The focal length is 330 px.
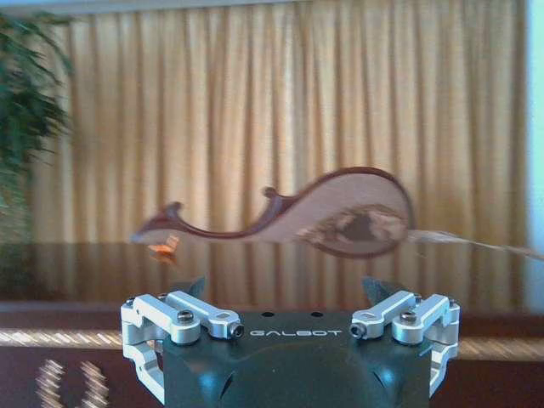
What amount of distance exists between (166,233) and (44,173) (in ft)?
4.696

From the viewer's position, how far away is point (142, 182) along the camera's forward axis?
8.288ft

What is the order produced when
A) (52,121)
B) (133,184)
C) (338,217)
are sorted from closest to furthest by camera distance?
(338,217) → (52,121) → (133,184)

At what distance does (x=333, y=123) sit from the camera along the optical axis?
2.424m

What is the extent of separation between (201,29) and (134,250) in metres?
2.308

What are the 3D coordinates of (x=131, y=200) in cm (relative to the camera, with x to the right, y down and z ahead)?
(-104.6, -4.6, 253.6)

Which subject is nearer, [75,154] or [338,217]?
[338,217]

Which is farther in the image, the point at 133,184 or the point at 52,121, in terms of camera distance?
the point at 133,184

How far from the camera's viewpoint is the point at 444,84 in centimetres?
237.9

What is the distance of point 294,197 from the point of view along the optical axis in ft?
6.346

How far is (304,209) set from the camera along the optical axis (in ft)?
6.177

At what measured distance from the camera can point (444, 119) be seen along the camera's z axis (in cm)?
238.8

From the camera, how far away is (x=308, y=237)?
1638 mm

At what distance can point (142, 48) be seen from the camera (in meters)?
2.504

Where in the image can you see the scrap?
(163, 248)

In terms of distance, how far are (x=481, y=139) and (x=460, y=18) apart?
0.885 meters

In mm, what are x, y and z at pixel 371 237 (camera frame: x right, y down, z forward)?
(488, 150, 1581)

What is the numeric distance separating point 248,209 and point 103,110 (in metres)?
1.347
